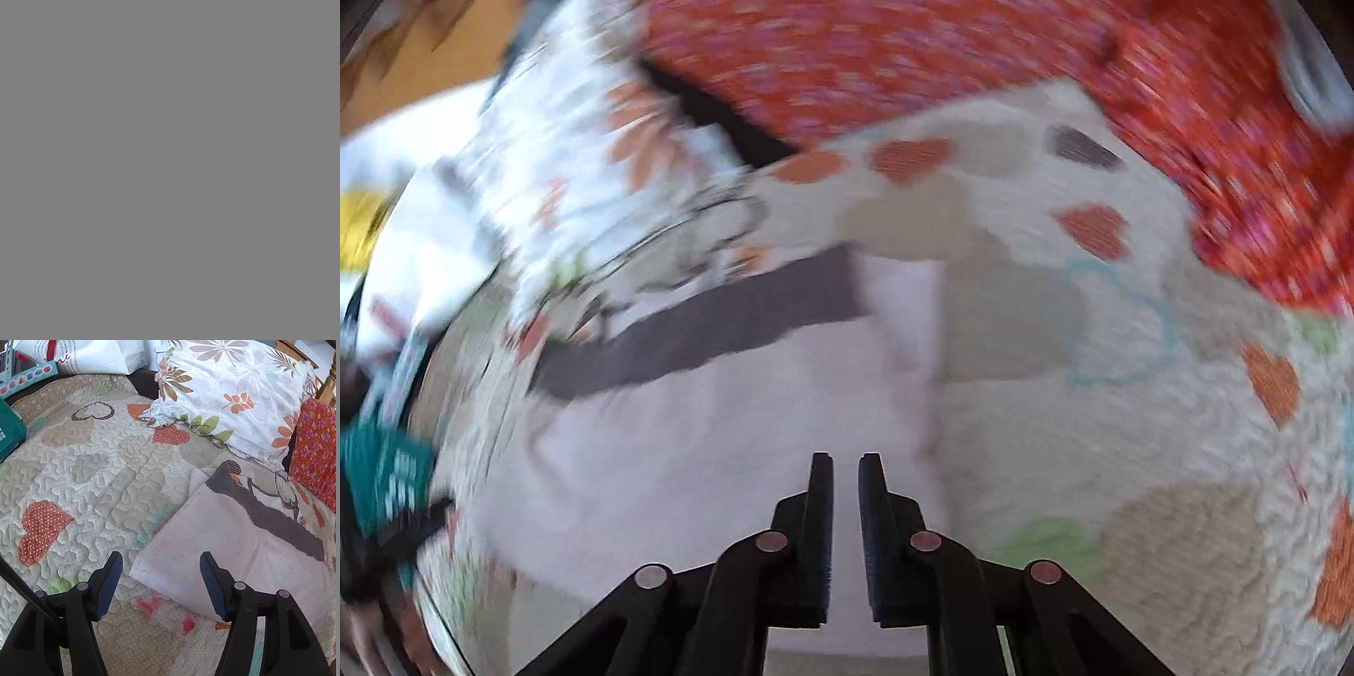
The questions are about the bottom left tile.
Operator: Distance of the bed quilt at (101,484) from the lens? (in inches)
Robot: 8.5 inches
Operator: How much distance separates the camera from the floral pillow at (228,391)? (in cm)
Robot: 29.3 centimetres
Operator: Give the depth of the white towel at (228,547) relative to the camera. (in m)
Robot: 0.192 metres
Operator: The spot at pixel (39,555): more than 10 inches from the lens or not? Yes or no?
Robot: No
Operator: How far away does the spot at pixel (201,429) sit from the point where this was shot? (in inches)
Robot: 13.9 inches
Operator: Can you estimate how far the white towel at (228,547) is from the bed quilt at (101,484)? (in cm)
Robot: 19.7 centimetres
